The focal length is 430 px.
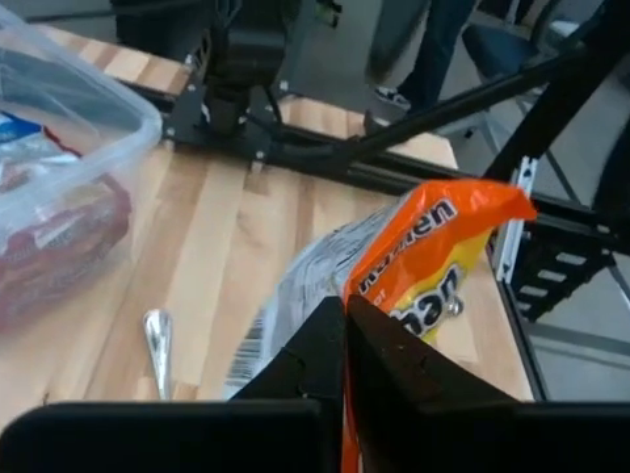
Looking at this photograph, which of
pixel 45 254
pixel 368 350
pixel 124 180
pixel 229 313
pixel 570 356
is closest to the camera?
pixel 368 350

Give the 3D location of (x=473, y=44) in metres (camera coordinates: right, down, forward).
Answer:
(0.909, -1.106, 2.455)

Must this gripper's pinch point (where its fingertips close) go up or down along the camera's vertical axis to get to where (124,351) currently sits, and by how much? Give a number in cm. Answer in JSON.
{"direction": "down", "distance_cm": 7.1}

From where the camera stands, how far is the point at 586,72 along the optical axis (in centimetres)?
44.2

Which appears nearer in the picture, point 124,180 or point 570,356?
point 124,180

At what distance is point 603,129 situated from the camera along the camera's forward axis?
3301 mm

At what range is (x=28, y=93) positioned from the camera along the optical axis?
0.35m

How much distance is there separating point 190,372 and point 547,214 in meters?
0.55

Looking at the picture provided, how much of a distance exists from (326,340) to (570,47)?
1.603 feet

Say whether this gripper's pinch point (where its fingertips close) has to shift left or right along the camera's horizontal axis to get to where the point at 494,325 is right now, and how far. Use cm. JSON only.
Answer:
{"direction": "right", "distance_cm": 18.9}

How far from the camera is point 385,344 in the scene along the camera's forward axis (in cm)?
7.6

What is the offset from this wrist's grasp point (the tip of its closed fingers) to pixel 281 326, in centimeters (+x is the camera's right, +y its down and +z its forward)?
(-1.9, 0.8, 2.1)

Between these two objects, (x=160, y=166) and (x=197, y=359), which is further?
(x=160, y=166)

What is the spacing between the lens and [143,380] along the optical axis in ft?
1.06

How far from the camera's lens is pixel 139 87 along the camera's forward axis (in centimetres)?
56.2

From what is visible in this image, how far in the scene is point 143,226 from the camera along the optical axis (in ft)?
1.38

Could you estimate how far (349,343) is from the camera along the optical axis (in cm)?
8.8

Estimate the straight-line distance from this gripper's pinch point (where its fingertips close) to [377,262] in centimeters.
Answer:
1.7

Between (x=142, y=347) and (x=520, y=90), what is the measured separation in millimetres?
456

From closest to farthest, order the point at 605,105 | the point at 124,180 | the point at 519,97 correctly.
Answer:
the point at 124,180, the point at 519,97, the point at 605,105

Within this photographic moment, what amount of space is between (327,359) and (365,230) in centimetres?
6.2

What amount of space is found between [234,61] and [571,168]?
9.269ft

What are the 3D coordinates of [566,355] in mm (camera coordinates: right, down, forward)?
(979, 463, 1653)

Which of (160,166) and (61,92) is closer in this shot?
(61,92)

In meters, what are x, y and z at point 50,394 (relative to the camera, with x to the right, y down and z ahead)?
(-0.189, 0.113, 0.296)

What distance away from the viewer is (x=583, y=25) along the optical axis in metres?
0.43

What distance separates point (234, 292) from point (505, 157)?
0.38 metres
